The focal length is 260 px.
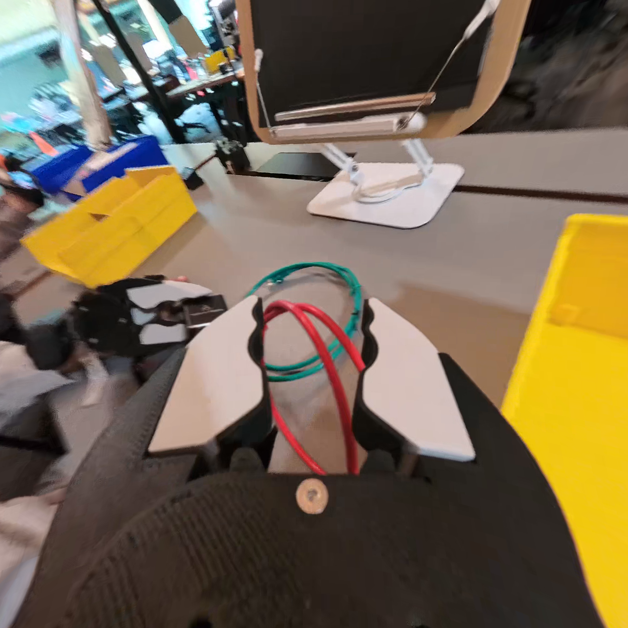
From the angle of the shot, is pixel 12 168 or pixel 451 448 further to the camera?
pixel 12 168

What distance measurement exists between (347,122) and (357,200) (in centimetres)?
16.3

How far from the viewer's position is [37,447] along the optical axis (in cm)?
87.6

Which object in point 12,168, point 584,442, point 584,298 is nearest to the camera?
point 584,442

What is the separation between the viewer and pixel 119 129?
4.43m

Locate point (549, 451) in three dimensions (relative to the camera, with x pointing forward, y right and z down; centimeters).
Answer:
(19.1, 17.0, 10.0)

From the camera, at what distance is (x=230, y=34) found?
6.659 feet

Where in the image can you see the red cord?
(326, 360)

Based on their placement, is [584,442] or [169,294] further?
[169,294]

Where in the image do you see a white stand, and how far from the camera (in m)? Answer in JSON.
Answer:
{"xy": [391, 200], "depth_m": 0.430}

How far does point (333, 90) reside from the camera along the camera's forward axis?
0.30 m

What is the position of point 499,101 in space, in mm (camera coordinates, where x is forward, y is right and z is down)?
(2013, 1415, -1625)

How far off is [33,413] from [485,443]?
202.7 cm

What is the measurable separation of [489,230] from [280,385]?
32.2 cm

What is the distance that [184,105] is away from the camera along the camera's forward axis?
3138mm

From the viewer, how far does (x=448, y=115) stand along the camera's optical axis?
0.839 ft

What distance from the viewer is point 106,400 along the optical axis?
346 millimetres

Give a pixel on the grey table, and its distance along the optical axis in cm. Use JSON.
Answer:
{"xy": [271, 220], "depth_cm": 50.7}

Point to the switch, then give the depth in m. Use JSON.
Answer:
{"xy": [203, 311], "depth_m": 0.326}

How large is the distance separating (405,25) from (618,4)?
4.38 m

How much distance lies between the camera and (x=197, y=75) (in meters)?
2.40
